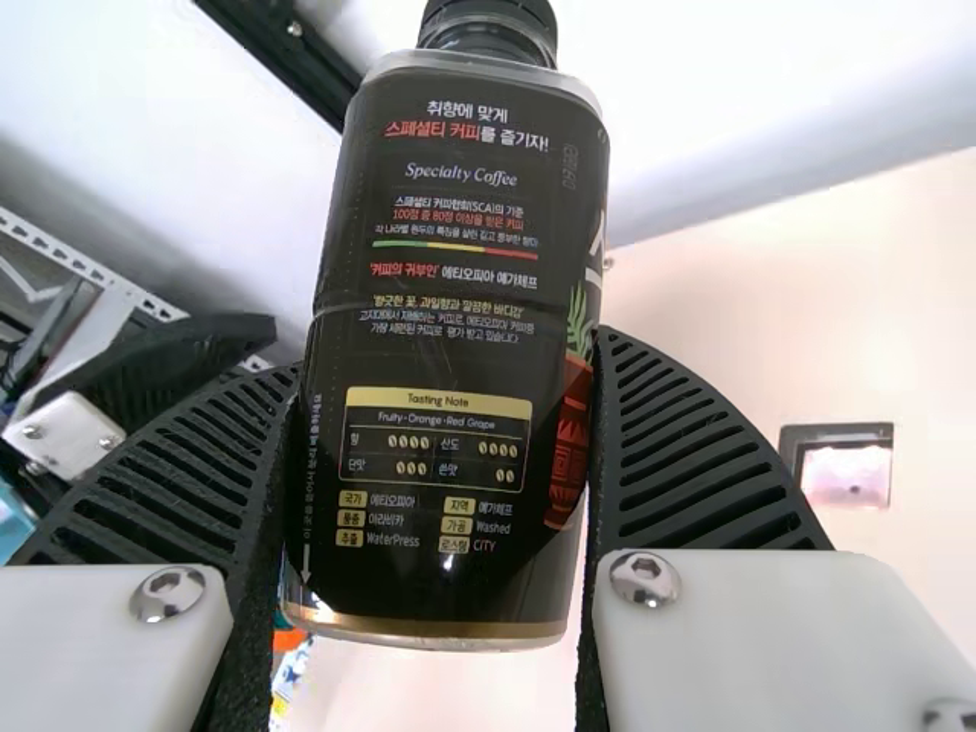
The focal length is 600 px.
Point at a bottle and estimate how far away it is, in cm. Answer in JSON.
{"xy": [438, 438], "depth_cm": 9.7}
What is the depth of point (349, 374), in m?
0.100
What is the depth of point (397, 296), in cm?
10.1
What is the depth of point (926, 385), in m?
0.332
